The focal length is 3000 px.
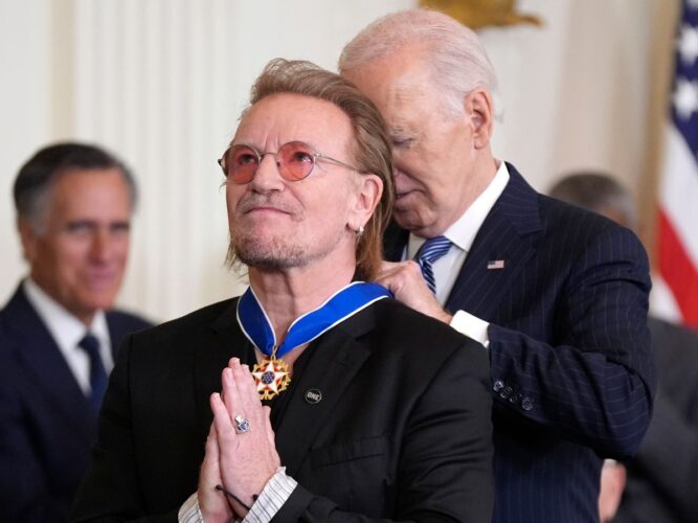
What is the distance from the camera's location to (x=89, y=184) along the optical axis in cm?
979

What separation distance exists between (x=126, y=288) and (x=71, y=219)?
2.05 m

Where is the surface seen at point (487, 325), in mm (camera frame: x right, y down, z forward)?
(264, 123, 5725)

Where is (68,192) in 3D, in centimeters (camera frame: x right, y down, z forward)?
(-91, -22, 973)

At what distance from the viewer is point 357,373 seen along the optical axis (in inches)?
211

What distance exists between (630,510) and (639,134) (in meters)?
5.48

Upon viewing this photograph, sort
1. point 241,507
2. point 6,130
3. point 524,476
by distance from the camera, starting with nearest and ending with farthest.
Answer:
point 241,507
point 524,476
point 6,130

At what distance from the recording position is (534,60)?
14.2 metres

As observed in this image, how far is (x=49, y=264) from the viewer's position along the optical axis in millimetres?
9625

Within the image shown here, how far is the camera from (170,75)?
11834mm

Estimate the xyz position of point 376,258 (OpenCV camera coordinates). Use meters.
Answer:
(0.05, -0.01, 5.83)

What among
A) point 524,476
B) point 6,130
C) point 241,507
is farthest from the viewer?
point 6,130

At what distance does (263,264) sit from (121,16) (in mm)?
6405

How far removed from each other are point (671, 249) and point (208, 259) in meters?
3.01

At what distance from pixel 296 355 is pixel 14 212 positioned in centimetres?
556

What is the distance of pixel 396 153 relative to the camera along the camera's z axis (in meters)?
6.14

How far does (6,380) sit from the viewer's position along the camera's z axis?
886 cm

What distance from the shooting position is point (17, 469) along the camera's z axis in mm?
8571

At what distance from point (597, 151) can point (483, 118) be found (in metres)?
8.24

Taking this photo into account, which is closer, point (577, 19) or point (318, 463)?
point (318, 463)

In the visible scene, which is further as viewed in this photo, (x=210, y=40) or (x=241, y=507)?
(x=210, y=40)

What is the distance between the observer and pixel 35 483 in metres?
8.57

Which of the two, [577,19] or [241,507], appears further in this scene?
[577,19]
